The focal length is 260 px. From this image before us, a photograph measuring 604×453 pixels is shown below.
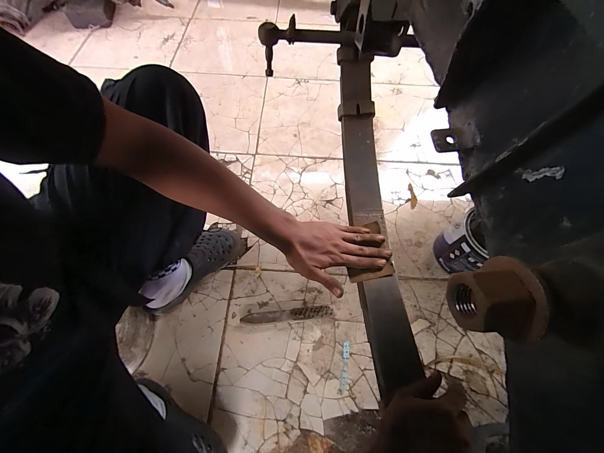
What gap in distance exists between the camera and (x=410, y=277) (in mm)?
703

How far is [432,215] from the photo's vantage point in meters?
0.780

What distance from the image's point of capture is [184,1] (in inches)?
49.19

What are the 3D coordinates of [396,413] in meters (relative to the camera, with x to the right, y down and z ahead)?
(0.113, 0.222, 0.312)

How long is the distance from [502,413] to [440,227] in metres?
0.444

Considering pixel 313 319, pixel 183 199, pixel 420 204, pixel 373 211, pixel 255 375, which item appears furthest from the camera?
pixel 420 204

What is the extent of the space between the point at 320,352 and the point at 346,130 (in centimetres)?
50.5

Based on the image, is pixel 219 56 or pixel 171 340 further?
pixel 219 56

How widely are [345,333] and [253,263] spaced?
295 millimetres

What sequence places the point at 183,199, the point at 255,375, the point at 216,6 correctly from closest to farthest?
the point at 183,199, the point at 255,375, the point at 216,6

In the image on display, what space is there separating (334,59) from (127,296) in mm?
1095

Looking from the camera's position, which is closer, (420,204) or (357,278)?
(357,278)

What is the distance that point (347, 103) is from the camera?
535mm

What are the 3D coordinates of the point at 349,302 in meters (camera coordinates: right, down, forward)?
(0.123, 0.194, 0.674)

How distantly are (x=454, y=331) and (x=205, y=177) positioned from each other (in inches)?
26.01

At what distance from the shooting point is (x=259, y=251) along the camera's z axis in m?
0.726

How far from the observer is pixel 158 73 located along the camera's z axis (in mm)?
400

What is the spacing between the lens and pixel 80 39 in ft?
3.332

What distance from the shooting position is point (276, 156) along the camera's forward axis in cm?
87.5

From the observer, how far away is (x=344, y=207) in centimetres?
80.0

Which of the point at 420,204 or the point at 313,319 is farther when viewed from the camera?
the point at 420,204

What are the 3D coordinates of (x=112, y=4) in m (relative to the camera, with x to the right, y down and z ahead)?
(-0.749, -0.878, 1.035)

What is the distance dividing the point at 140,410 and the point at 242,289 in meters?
0.325
